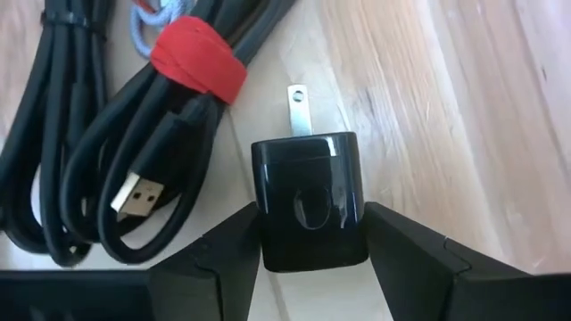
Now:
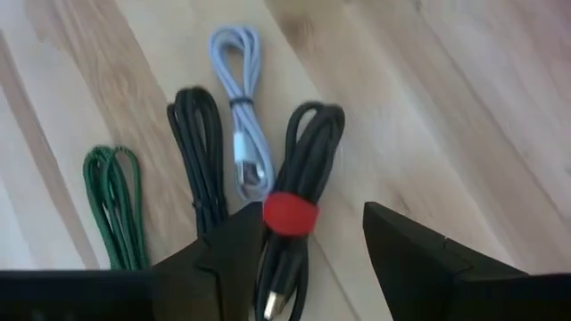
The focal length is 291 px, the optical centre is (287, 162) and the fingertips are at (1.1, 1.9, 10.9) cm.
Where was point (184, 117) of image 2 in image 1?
out of view
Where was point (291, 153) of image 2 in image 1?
out of view
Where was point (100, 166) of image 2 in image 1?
out of view
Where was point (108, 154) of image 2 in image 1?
out of view
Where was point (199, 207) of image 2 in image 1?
[51, 18]
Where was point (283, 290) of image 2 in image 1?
[157, 177]
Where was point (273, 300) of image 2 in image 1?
[132, 185]
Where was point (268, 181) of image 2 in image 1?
[174, 12]
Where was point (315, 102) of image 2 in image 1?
out of view
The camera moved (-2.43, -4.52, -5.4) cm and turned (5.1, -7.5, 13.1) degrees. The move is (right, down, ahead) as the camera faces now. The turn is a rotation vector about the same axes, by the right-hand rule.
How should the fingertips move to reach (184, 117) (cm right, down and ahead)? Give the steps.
Match in image 1: out of view, so can't triangulate
Depth by eye ≈ 16.8 cm
Right of the camera = (x − centre x) × depth ÷ focal length = (184 − 287) × 16.8 ÷ 291 = -5.9 cm
Down from the camera = (y − centre y) × depth ÷ focal length = (117 − 162) × 16.8 ÷ 291 = -2.6 cm
Offset = (right, down, depth) − fingertips = (-5.9, -2.6, 16.8) − (1.1, 1.9, 10.9) = (-7.0, -4.5, 5.9) cm
Would the fingertips close on that exact spot? no
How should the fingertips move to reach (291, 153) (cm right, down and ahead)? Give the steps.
Match in image 1: out of view, so can't triangulate
Depth by eye ≈ 15.7 cm
Right of the camera = (x − centre x) × depth ÷ focal length = (291 − 287) × 15.7 ÷ 291 = 0.2 cm
Down from the camera = (y − centre y) × depth ÷ focal length = (153 − 162) × 15.7 ÷ 291 = -0.5 cm
Offset = (right, down, depth) − fingertips = (0.2, -0.5, 15.7) − (1.1, 1.9, 10.9) = (-0.9, -2.4, 4.8) cm
Would the fingertips close on that exact spot? no
